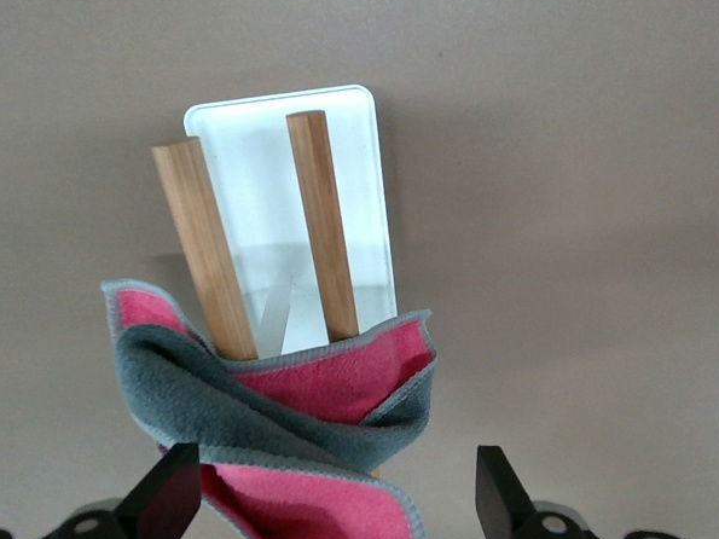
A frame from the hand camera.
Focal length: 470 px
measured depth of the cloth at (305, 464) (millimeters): 170
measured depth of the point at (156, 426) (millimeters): 163
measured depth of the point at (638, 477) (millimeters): 413
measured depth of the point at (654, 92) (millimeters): 269
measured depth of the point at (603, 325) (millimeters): 338
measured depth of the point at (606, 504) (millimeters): 427
